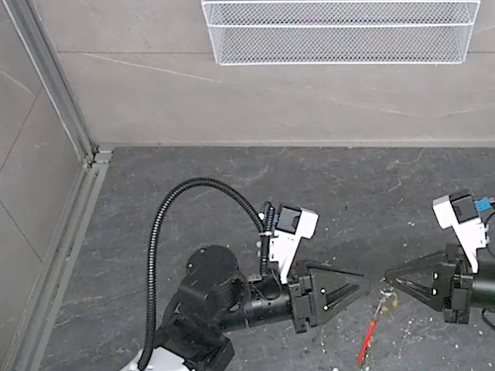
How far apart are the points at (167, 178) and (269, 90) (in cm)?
28.1
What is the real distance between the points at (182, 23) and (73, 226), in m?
0.46
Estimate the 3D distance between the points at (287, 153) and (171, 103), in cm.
26.2
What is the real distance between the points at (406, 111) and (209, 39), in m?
0.47
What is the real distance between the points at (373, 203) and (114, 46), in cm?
58.6
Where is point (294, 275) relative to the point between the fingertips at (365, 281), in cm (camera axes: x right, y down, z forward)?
-8.7, -1.4, -4.6
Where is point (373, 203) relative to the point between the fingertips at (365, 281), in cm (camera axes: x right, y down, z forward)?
4.3, -9.3, 41.8
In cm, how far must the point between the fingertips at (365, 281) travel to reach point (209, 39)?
48.0
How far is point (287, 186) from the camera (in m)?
1.17
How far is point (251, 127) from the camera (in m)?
1.24
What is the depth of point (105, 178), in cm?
118.0
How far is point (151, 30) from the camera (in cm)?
103.7
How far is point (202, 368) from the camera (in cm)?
61.2
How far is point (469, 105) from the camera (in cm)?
118.7
